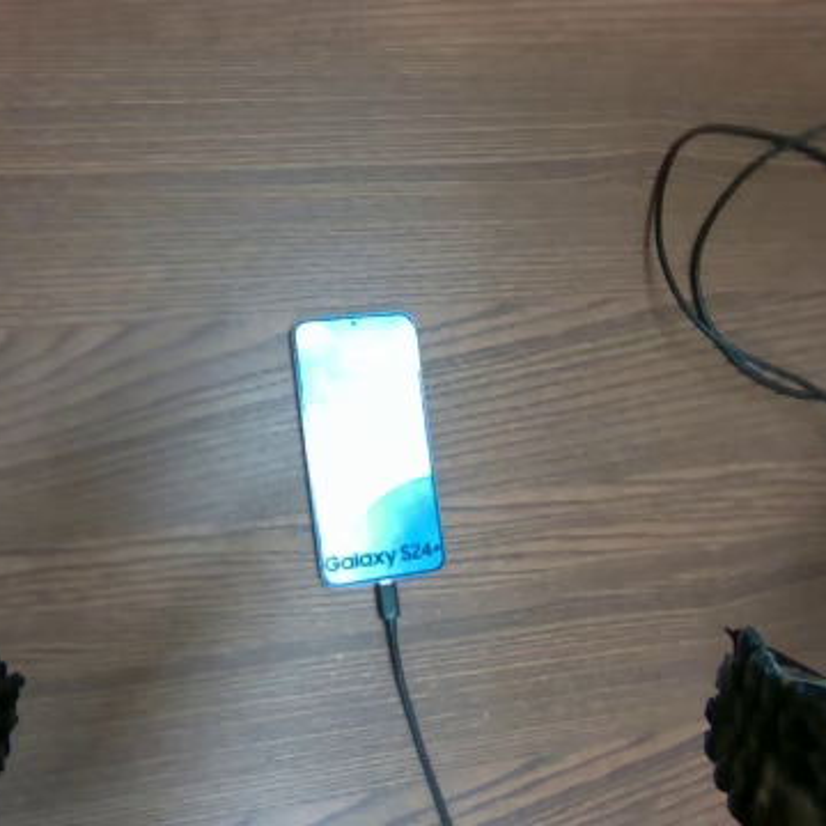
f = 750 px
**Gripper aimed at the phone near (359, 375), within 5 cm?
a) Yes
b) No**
b

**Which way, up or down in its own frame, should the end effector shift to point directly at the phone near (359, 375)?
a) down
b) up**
a

